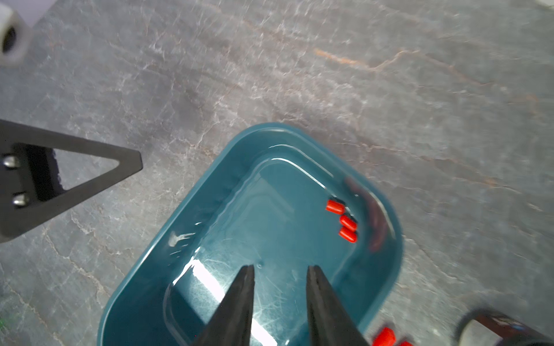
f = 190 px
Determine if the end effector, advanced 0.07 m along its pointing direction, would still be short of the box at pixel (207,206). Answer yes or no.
yes

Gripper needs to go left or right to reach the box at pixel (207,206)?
left

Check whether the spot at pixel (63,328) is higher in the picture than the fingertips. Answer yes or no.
no

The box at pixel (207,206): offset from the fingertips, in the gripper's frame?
left by 0.073 m, down by 0.032 m, forward by 0.096 m

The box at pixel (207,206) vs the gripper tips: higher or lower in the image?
higher

